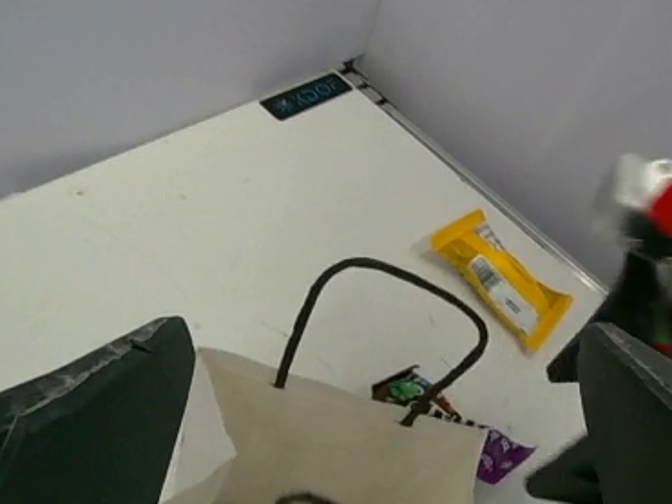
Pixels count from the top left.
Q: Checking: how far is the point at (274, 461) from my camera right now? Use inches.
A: 13.4 in.
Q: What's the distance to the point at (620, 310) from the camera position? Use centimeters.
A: 33.2 cm.
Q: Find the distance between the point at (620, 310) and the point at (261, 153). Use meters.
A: 0.430 m.
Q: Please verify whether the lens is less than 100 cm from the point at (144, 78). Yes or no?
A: Yes.
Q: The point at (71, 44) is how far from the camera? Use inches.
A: 21.1 in.
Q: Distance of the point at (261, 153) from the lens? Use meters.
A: 0.689 m.
